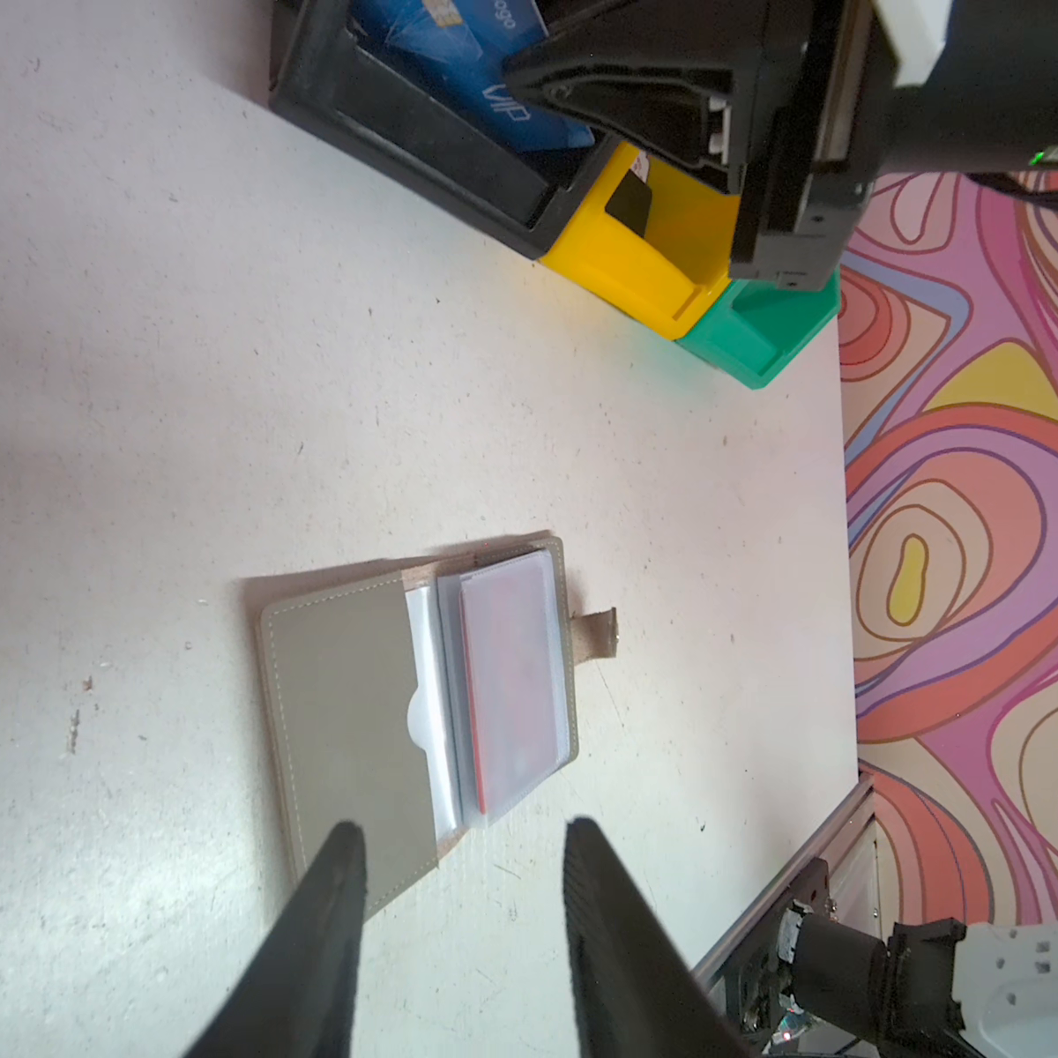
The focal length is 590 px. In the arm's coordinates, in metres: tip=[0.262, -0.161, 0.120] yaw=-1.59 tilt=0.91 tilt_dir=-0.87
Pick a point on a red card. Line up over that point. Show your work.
Red card: at (510, 677)
Where the gripper would land: (193, 733)
Offset right in the image ≈ 0.124 m
Offset up in the image ≈ 0.001 m
Image right, in the arm's axes = (cos(yaw), sin(yaw)) = (cos(-1.59), sin(-1.59)) = (-0.019, -1.000)
Image up, in the arm's axes = (-sin(yaw), cos(yaw)) = (1.000, -0.019)
Move = offset right * image right + offset up * image up = 0.124 * (-0.019, -1.000) + 0.001 * (1.000, -0.019) = (-0.001, -0.124) m
New position = tip + move = (0.262, -0.161) + (-0.001, -0.124) = (0.261, -0.285) m
Length of the move = sqrt((-0.001)^2 + (-0.124)^2) = 0.124 m
Already lined up (within 0.02 m)? 0.124 >= 0.02, so no
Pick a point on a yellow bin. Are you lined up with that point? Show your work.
Yellow bin: at (629, 248)
Where the gripper would land: (193, 733)
Offset right in the image ≈ 0.169 m
Offset up in the image ≈ 0.180 m
Image right, in the arm's axes = (cos(yaw), sin(yaw)) = (cos(-1.59), sin(-1.59)) = (-0.019, -1.000)
Image up, in the arm's axes = (-sin(yaw), cos(yaw)) = (1.000, -0.019)
Move = offset right * image right + offset up * image up = 0.169 * (-0.019, -1.000) + 0.180 * (1.000, -0.019) = (0.177, -0.172) m
New position = tip + move = (0.262, -0.161) + (0.177, -0.172) = (0.439, -0.333) m
Length of the move = sqrt(0.177^2 + (-0.172)^2) = 0.247 m
Lined up (within 0.02 m)? 0.247 >= 0.02, so no
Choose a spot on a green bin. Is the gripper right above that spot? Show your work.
Green bin: at (757, 338)
Where the gripper would land: (193, 733)
Offset right in the image ≈ 0.319 m
Offset up in the image ≈ 0.179 m
Image right, in the arm's axes = (cos(yaw), sin(yaw)) = (cos(-1.59), sin(-1.59)) = (-0.019, -1.000)
Image up, in the arm's axes = (-sin(yaw), cos(yaw)) = (1.000, -0.019)
Move = offset right * image right + offset up * image up = 0.319 * (-0.019, -1.000) + 0.179 * (1.000, -0.019) = (0.173, -0.322) m
New position = tip + move = (0.262, -0.161) + (0.173, -0.322) = (0.435, -0.483) m
Length of the move = sqrt(0.173^2 + (-0.322)^2) = 0.366 m
Lined up (within 0.02 m)? 0.366 >= 0.02, so no
